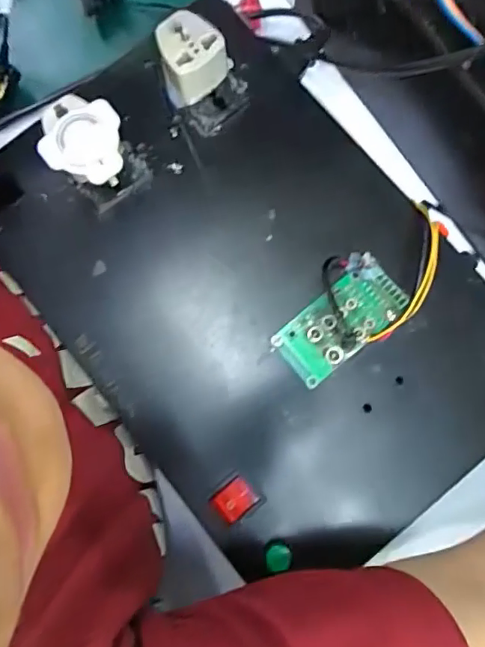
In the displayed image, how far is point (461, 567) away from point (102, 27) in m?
0.441

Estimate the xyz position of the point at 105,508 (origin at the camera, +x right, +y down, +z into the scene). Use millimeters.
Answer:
(-69, 93, 258)

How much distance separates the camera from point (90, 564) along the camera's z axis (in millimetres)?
219

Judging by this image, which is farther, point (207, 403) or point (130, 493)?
point (207, 403)

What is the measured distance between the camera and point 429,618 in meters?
0.224

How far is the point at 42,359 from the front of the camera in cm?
29.7

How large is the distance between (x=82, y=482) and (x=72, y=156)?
0.589 feet

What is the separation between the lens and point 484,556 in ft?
0.840

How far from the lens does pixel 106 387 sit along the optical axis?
316mm

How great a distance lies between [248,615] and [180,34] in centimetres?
31.6

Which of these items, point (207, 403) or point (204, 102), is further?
point (207, 403)

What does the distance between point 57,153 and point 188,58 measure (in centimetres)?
9.7

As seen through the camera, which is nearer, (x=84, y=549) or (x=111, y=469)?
(x=84, y=549)

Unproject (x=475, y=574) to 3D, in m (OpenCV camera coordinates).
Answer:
(0.112, 0.120, 0.246)

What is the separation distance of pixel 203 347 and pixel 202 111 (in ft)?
0.915

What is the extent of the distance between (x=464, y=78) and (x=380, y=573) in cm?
26.4

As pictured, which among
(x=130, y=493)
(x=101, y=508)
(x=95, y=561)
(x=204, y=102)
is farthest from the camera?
(x=204, y=102)

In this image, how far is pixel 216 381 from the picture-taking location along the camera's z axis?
0.554 meters

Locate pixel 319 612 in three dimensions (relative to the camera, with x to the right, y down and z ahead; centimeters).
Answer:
(3.3, 12.3, 21.8)

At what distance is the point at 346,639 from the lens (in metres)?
0.209

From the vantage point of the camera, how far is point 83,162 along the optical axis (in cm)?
29.3

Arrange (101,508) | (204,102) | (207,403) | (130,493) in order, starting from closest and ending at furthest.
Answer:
1. (101,508)
2. (130,493)
3. (204,102)
4. (207,403)

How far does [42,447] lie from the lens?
10.1 cm
